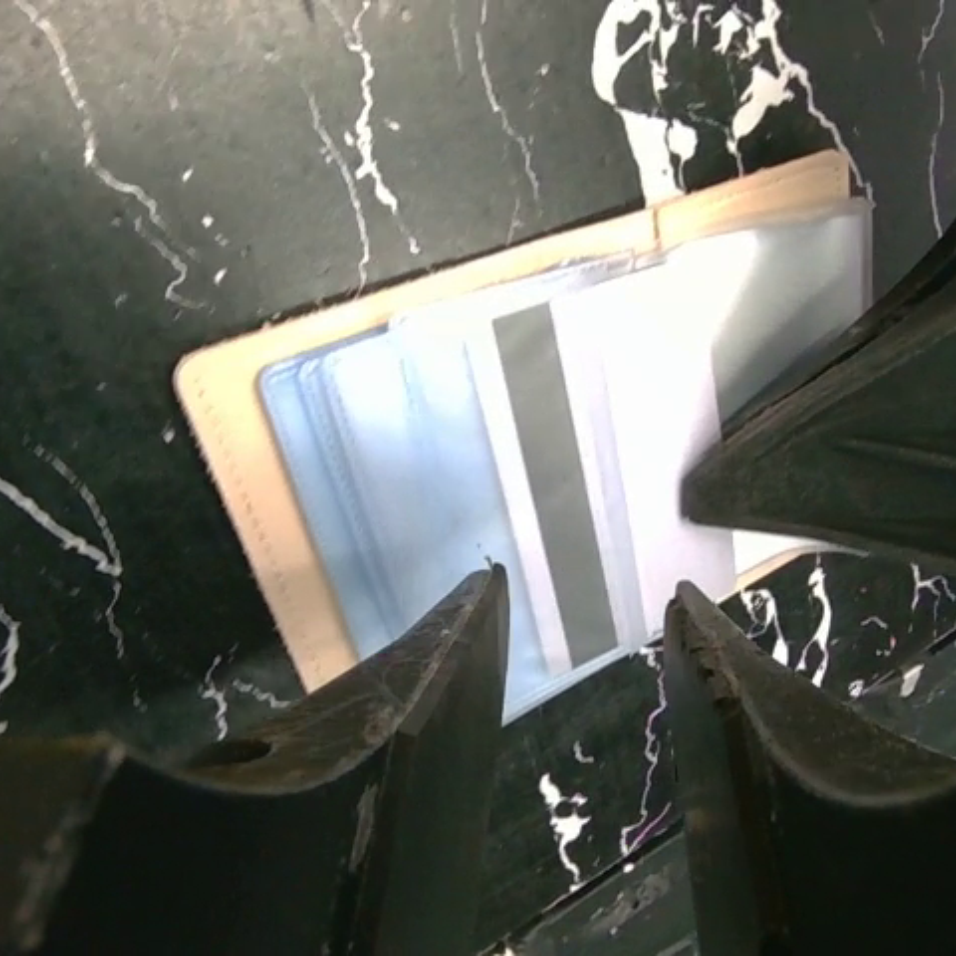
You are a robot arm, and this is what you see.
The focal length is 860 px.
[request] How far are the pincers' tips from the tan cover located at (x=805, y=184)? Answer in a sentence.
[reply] The Euclidean distance from the gripper fingertips to the tan cover located at (x=805, y=184) is 4.6 inches.
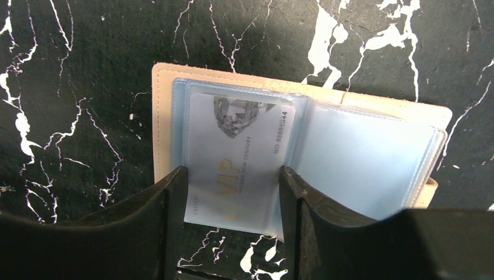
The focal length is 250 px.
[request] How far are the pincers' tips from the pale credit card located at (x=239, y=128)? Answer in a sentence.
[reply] The Euclidean distance from the gripper fingertips to the pale credit card located at (x=239, y=128) is 1.2 inches.
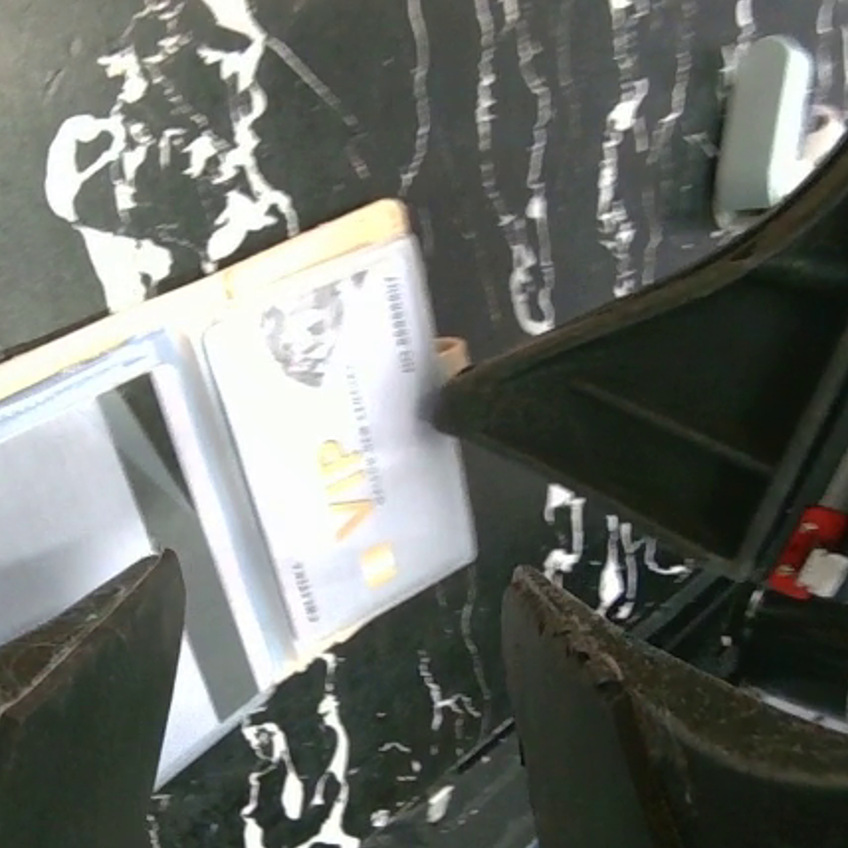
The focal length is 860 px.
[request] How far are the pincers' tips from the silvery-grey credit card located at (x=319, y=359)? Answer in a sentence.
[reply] The Euclidean distance from the gripper fingertips to the silvery-grey credit card located at (x=319, y=359) is 2.7 inches.
